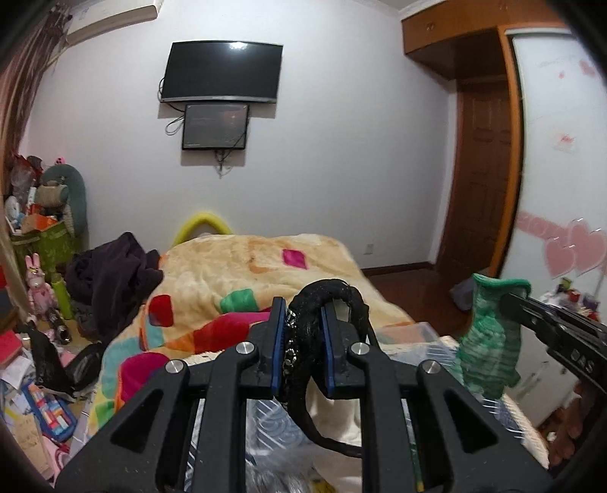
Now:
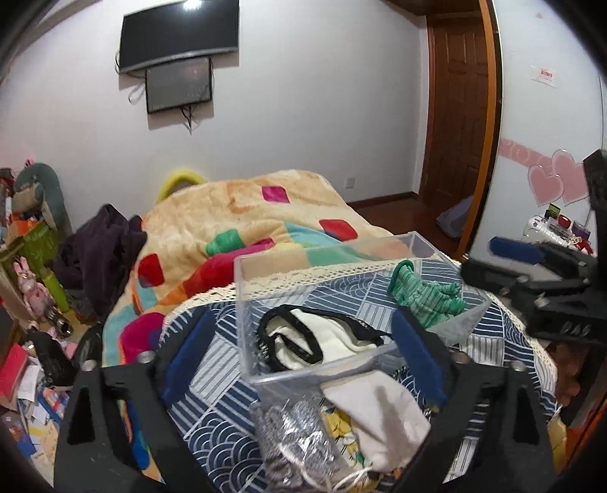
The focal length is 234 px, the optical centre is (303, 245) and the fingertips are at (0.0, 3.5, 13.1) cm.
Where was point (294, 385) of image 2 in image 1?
[289, 455]
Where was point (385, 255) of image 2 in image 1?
[394, 337]
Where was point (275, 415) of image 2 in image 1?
[267, 479]
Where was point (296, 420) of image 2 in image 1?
[286, 489]
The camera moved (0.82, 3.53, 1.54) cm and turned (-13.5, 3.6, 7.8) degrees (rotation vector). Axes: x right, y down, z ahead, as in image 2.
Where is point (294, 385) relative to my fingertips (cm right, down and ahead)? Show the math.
Match in image 1: (289, 455)
Lens distortion: too large to triangulate
Estimated depth ≈ 15.7 cm
Right of the camera ≈ -0.7 cm
Down from the camera ≈ 10.8 cm
Offset = (right, down, depth) - fingertips = (-0.7, 10.8, 15.7) - (0.0, 3.5, 13.1) = (-0.7, 7.3, 2.6) cm
Between the fingers? no
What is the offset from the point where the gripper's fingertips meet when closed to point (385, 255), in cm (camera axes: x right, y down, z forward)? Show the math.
Match in image 1: (394, 337)
Lens distortion: too large to triangulate
Estimated depth ≈ 33.8 cm
Right of the camera ≈ 12.3 cm
Down from the camera ≈ 1.5 cm
Offset = (right, down, depth) - fingertips = (12.3, 1.5, 33.8) - (0.0, 3.5, 13.1) = (12.3, -2.0, 20.7) cm
Between the fingers? no
